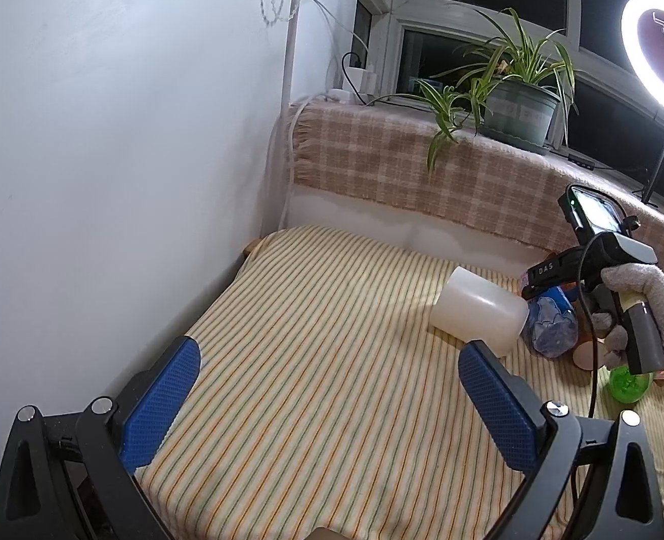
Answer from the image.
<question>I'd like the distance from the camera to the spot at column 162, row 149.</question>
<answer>About 265 mm.</answer>
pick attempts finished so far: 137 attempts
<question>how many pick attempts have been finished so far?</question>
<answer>137 attempts</answer>
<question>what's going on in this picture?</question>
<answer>a gripper with blue pads reaches over a striped cloth with a white cylinder and some bottles on it, while a gloved hand holds another device on the right near a windowsill with a potted plant.</answer>
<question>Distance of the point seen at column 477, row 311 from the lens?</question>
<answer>About 297 mm.</answer>
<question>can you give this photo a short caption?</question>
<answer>gripper over a striped cloth by a plant-topped windowsill.</answer>
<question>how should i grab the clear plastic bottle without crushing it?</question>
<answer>gently, with a light grip</answer>
